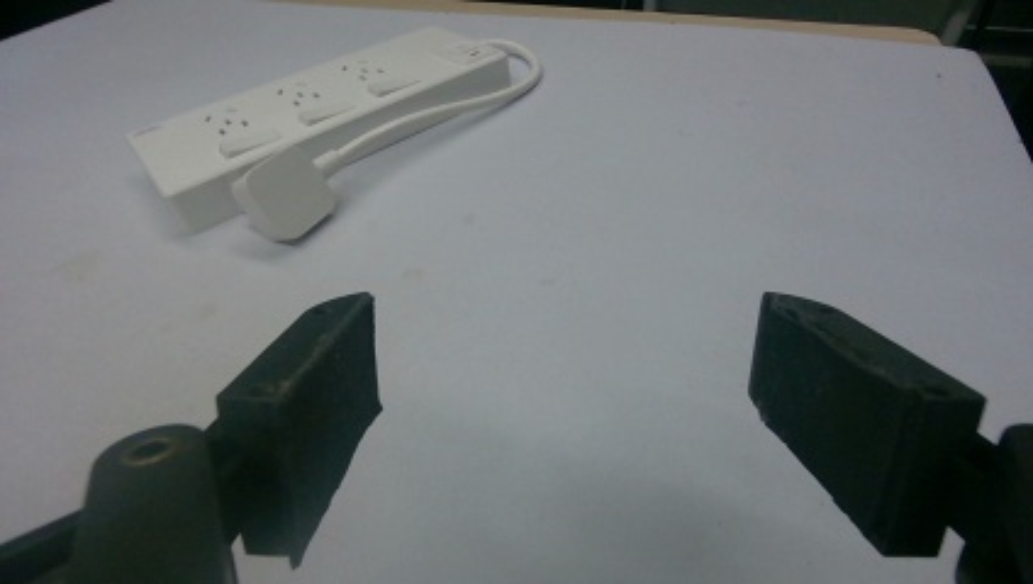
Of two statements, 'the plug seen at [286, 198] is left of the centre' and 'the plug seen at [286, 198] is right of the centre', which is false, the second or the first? the second
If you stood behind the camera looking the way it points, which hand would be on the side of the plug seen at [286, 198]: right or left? left
